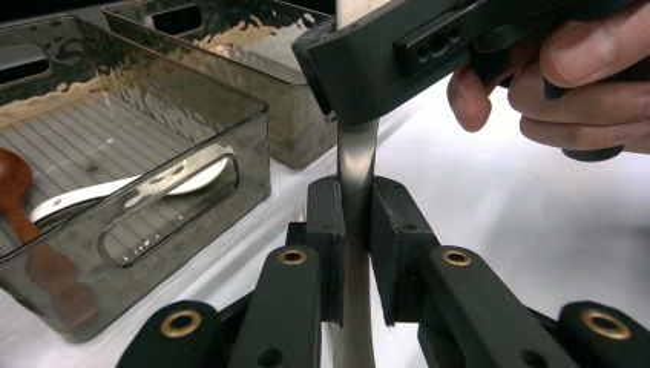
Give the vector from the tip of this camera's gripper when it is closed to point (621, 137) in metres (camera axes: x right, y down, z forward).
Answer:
(0.113, -0.027, 0.022)

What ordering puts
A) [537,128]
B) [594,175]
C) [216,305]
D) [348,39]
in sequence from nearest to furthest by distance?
[348,39]
[537,128]
[216,305]
[594,175]

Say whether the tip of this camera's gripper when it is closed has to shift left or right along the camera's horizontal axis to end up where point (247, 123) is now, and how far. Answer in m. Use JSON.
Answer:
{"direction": "left", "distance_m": 0.055}

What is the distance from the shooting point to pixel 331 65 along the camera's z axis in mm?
91

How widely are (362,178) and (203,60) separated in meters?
0.231

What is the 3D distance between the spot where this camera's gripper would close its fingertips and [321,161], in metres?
0.181

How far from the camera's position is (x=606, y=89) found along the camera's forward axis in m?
0.124

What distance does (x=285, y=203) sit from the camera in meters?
0.254

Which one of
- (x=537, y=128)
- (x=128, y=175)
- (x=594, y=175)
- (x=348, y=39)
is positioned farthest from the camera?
(x=594, y=175)

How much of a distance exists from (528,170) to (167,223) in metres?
0.305

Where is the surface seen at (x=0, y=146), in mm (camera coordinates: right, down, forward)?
(-273, -32, 279)

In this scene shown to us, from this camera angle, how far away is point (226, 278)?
0.205 metres

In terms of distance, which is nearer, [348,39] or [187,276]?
[348,39]

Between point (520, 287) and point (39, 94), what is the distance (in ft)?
1.443

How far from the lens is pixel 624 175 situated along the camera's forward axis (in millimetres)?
303

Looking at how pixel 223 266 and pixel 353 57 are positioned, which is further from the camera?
pixel 223 266

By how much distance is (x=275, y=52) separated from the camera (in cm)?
42.5

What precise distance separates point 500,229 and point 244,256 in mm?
188

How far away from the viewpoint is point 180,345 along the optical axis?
0.158 ft

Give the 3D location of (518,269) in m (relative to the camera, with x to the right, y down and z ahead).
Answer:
(0.132, 0.058, 0.225)

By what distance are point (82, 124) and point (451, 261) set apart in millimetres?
354

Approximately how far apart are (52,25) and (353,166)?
363 mm

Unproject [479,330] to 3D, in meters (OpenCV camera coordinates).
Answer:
(0.023, 0.022, 0.049)

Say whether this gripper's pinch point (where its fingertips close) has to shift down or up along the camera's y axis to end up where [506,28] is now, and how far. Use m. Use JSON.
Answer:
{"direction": "up", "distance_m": 0.052}

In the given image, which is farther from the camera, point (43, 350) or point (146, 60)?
point (146, 60)

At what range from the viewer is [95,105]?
33.4 centimetres

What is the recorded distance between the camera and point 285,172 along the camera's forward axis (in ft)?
0.914
